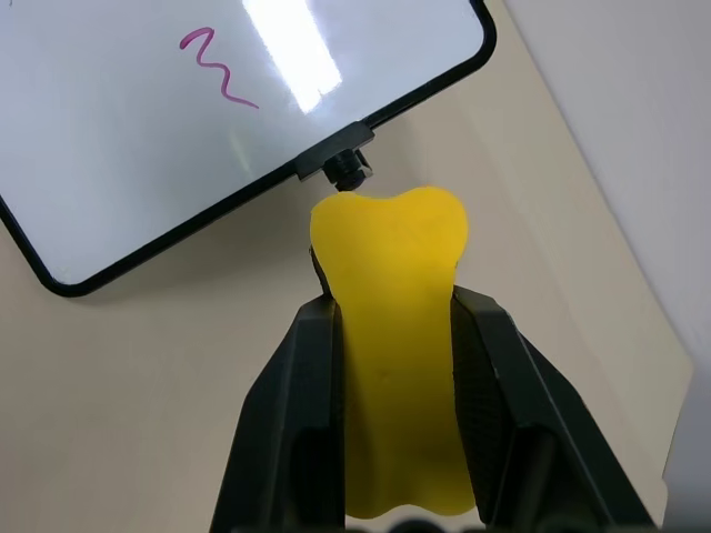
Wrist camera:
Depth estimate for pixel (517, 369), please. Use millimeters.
67 mm.
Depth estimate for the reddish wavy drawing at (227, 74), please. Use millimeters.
159 mm.
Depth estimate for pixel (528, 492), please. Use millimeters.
64 mm.
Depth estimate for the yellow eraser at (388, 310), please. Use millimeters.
89 mm.
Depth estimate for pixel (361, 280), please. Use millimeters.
90 mm.
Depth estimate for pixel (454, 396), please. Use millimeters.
87 mm.
